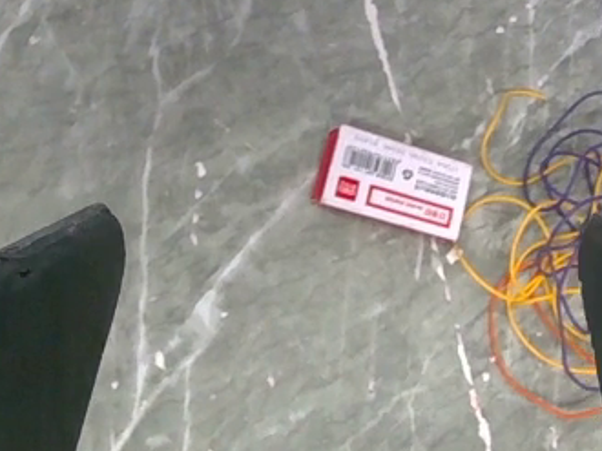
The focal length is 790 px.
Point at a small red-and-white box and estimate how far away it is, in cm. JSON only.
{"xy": [389, 181], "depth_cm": 36.4}
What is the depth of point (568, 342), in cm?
40.1
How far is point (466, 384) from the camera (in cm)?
37.8
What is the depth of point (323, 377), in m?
0.355
